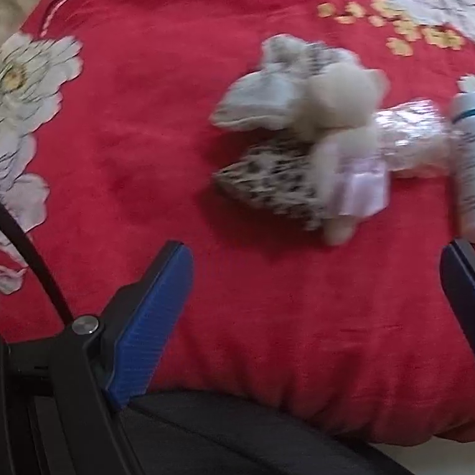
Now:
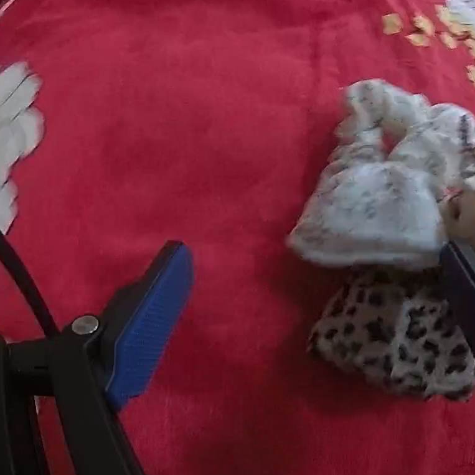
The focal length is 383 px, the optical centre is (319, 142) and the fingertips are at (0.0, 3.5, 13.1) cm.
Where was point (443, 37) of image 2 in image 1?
[371, 18]
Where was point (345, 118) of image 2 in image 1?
[260, 57]
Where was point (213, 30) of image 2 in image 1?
[194, 16]
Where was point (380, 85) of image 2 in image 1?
[284, 37]
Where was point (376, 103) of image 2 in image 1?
[278, 46]
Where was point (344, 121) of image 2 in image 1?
[259, 59]
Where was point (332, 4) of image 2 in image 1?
out of view
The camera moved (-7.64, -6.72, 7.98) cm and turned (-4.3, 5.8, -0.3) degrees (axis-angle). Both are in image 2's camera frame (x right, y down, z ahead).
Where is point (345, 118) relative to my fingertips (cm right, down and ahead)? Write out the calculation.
In image 1: (260, 57)
Lens distortion: small
Without the rotation = (260, 57) rotated by (4.3, -5.8, 0.3) degrees = (218, 24)
Parallax in x = 218 - 345 = -127 px
Pixels from centre = 218 - 319 = -101 px
Depth = (focal length * move right - pixels from centre * move ahead) / parallax = (383 * (-7.64) - (-101) * 7.98) / (-127) = (-2926.12 - (-805.98)) / (-127) = -2120.14 / (-127) = 16.7 cm
Right of the camera = (x - centre x) * depth / focal length = (345 - 319) * 16.7 / 383 = 1.1 cm
Down from the camera = (y - centre y) * depth / focal length = (118 - 142) * 16.7 / 383 = -1.0 cm
From the fingertips = (right, down, depth) - fingertips = (1.1, -1.0, 16.7) - (0.0, 3.5, 13.1) = (1.1, -4.5, 3.6) cm
Between the fingers? no
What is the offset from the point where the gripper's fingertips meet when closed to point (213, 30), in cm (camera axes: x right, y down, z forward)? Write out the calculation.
In image 1: (194, 16)
Lens distortion: too large to triangulate
Depth by eye ~ 19.7 cm
Right of the camera ~ -5.8 cm
Down from the camera ~ -6.1 cm
From the fingertips = (right, down, depth) - fingertips = (-5.8, -6.1, 19.7) - (0.0, 3.5, 13.1) = (-5.8, -9.6, 6.6) cm
Between the fingers? no
